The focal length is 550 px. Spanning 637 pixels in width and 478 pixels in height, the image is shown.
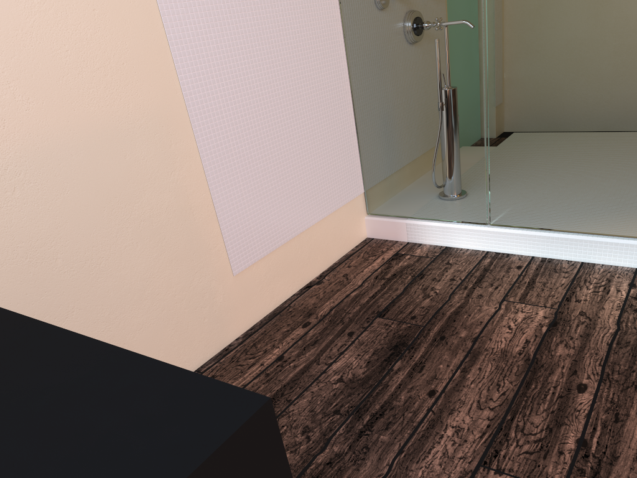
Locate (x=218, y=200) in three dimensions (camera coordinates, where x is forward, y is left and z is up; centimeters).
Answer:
(207, 38, 23)

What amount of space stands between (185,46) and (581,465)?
5.77 feet

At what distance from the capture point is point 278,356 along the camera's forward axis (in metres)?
2.12

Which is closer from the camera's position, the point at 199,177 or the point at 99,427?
the point at 99,427

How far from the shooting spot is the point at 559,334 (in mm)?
1998

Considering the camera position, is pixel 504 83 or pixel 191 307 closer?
pixel 191 307

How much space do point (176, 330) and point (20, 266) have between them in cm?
63

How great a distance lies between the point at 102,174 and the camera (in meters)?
1.66

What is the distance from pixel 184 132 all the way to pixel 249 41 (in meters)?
0.49

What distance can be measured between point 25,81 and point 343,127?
1562 mm

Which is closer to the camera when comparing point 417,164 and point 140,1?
point 140,1

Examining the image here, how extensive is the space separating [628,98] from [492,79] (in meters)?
0.52

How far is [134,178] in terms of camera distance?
69.2 inches

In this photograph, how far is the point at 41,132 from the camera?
150 centimetres

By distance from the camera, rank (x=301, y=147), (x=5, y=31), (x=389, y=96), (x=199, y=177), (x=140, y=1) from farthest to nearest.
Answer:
(x=389, y=96) > (x=301, y=147) > (x=199, y=177) > (x=140, y=1) > (x=5, y=31)

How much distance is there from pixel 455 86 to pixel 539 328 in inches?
43.9

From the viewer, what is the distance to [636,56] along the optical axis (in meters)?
2.02

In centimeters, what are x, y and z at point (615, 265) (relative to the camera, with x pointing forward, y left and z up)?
(239, -129, -2)

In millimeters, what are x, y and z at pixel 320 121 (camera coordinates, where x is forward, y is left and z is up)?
(2551, -7, 645)

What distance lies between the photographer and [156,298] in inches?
75.0

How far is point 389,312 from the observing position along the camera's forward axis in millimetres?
2303

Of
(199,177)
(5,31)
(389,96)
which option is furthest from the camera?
(389,96)

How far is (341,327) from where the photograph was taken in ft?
7.39
